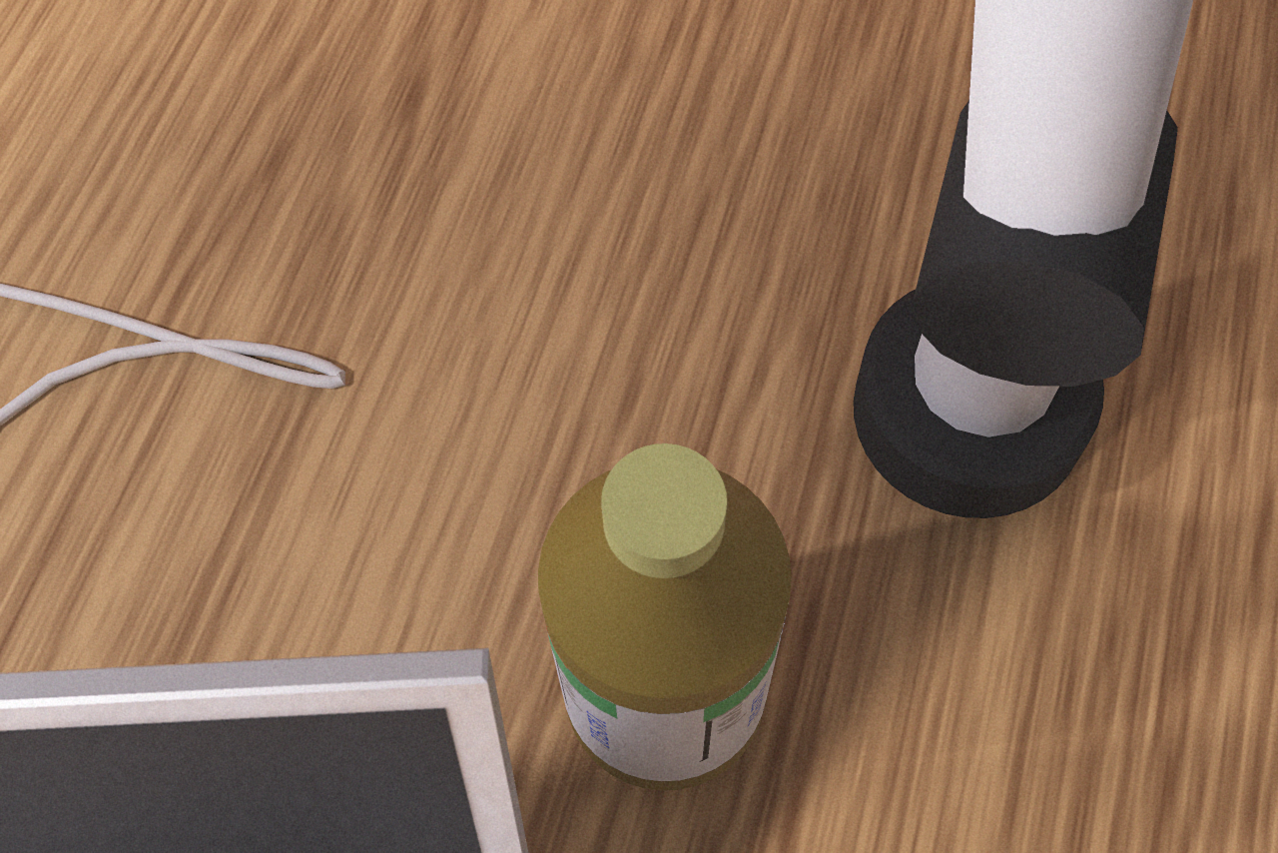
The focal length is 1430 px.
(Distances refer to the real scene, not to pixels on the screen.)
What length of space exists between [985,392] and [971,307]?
0.067 meters

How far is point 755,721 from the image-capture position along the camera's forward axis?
17.87 inches

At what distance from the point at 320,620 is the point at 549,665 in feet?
0.272

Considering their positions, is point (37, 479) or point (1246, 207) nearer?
point (37, 479)

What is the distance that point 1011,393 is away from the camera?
1.516ft

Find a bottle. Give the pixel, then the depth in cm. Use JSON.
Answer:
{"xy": [664, 615], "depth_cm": 35.7}

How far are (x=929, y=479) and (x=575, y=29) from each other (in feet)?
0.857

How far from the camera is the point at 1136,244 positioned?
390 millimetres

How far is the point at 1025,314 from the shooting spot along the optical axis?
400mm

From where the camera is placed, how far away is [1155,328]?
1.801ft

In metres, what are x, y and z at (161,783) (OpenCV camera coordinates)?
(-0.098, 0.074, 0.294)

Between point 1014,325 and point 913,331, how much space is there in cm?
10.4

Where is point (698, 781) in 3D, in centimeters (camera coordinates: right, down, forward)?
(2.0, 11.7, 47.1)

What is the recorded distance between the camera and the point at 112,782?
0.293 m

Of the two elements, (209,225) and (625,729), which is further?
(209,225)

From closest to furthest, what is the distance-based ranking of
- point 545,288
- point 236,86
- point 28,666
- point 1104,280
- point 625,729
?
point 1104,280, point 625,729, point 28,666, point 545,288, point 236,86

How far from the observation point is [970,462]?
0.487 m

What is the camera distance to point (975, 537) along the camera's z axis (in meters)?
0.513
